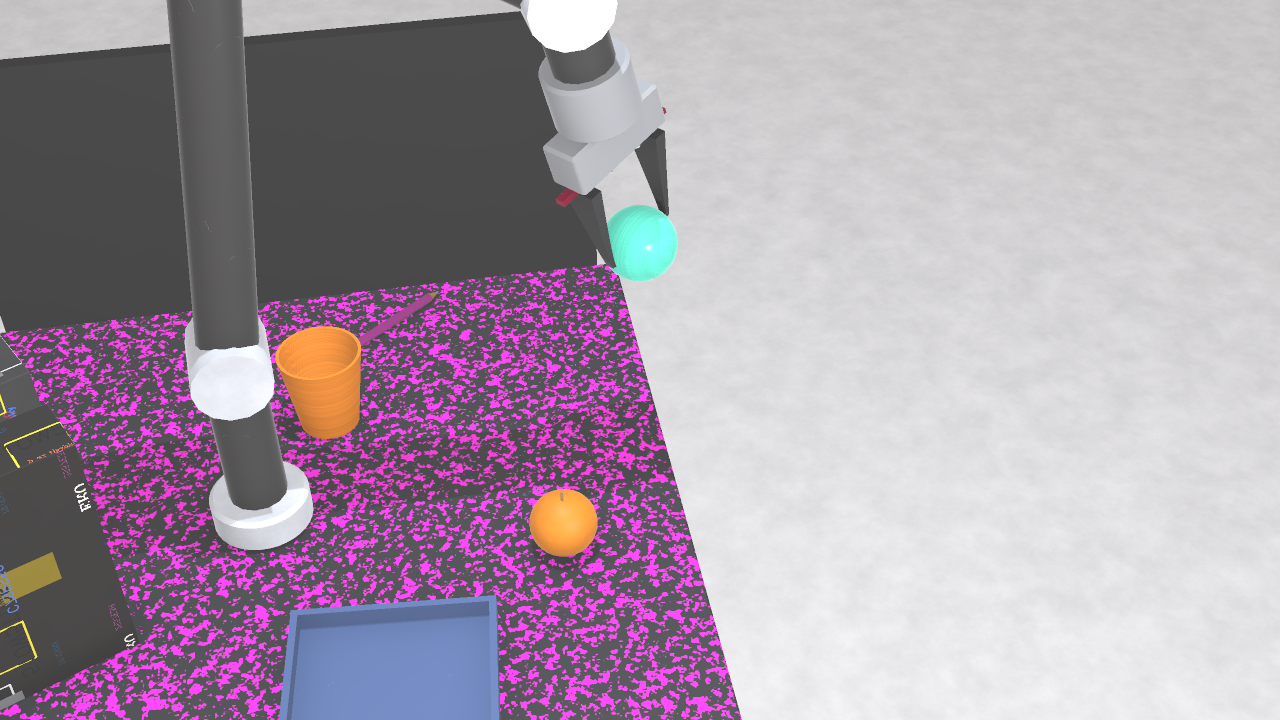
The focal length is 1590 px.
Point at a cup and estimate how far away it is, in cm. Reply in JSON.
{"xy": [326, 395], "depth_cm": 148.5}
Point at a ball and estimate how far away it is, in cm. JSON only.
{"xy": [642, 242], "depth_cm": 134.5}
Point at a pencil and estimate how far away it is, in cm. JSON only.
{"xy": [396, 318], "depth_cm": 166.1}
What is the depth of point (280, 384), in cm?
159.3
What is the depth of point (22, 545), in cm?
121.1
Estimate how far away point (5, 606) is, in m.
1.231
